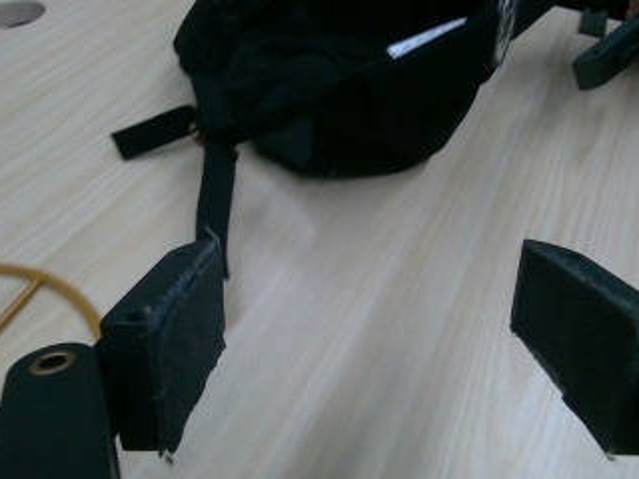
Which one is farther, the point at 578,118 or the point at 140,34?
the point at 140,34

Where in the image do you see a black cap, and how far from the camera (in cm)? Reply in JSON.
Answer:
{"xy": [348, 90], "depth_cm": 18.3}

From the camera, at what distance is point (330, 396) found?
7.00 inches

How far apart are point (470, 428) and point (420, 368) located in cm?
3.0

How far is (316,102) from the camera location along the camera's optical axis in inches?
7.58

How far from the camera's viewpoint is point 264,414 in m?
0.173

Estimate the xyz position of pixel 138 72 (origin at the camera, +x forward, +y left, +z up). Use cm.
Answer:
(31.1, 12.8, 11.9)

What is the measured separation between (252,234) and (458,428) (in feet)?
0.431

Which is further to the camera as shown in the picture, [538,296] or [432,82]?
[432,82]

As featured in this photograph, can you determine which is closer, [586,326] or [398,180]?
[586,326]

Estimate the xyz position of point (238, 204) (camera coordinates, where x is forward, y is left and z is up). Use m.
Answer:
(0.239, 0.044, 0.019)

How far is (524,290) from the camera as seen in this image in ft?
0.312

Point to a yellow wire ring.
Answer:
[6,290]

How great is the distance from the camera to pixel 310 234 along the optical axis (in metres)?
0.227

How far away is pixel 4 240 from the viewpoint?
0.223 meters

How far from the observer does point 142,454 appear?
0.165 m

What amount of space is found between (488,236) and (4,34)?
38.4cm

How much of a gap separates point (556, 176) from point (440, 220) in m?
0.083

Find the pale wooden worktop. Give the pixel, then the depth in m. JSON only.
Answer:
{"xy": [388, 300], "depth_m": 0.204}

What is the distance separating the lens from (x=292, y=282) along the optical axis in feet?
0.689
